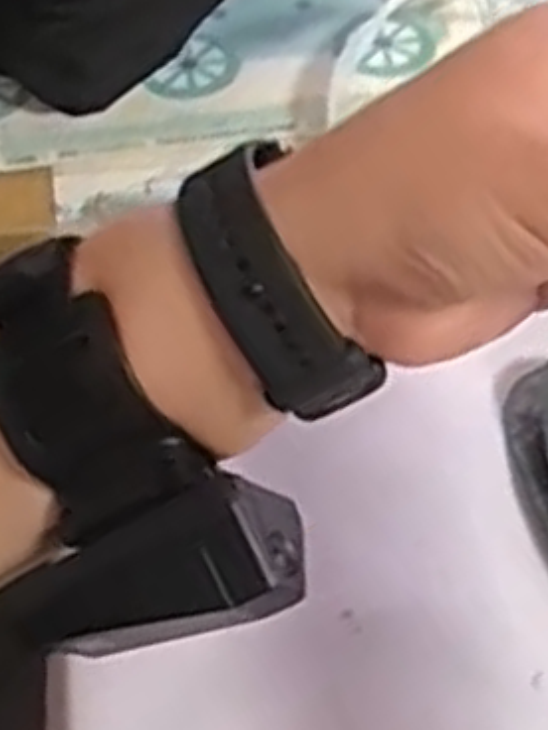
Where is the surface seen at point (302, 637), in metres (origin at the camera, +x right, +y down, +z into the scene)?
(0.008, 0.080, 0.378)

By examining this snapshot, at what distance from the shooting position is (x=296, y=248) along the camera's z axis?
0.292 meters

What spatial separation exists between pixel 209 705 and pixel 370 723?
46 mm

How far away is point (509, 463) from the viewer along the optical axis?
417 mm

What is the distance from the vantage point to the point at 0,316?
30.7 centimetres

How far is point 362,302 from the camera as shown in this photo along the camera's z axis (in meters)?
0.298

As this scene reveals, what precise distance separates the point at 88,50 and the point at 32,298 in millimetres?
214

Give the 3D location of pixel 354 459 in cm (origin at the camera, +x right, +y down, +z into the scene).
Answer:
(2.5, 3.0, 40.8)

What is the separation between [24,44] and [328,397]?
242 mm

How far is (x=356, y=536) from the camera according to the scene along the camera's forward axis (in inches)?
15.61

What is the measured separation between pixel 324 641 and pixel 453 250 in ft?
0.468

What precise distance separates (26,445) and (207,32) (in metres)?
0.294

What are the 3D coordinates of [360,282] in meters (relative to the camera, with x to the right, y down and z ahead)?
(0.019, -0.018, 0.294)

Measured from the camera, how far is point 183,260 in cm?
30.1

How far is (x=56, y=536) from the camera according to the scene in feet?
1.070

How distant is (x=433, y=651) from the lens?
0.381 metres

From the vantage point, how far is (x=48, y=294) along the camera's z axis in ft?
0.996
